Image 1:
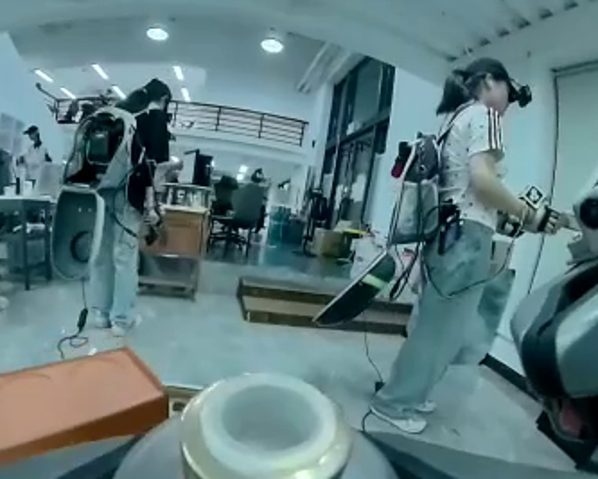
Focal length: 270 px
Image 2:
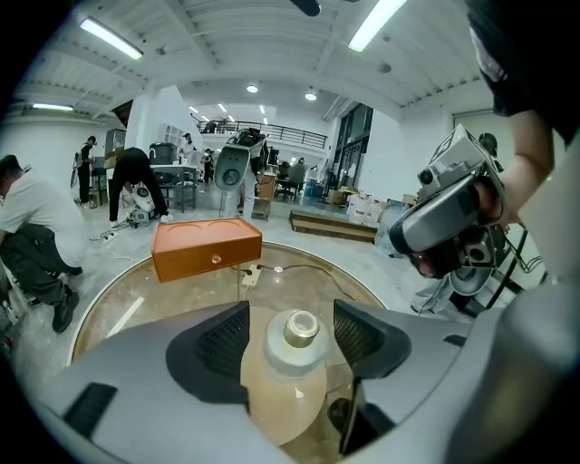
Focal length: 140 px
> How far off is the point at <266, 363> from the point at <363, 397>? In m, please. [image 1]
0.57 m or so.
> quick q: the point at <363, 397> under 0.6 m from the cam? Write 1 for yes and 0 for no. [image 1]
0
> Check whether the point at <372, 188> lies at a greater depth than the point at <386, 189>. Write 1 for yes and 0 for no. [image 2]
1
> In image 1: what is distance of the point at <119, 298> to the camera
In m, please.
That's 1.40 m.
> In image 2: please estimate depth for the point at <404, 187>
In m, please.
2.18 m, roughly.
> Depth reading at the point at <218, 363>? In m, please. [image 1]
I'd estimate 1.32 m.
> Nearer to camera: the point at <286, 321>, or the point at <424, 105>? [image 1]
It looks like the point at <286, 321> is nearer.
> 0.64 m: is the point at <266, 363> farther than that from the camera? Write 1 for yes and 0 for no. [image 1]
1
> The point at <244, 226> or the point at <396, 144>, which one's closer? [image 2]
It looks like the point at <244, 226> is nearer.
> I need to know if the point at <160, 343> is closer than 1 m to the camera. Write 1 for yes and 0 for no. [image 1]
0
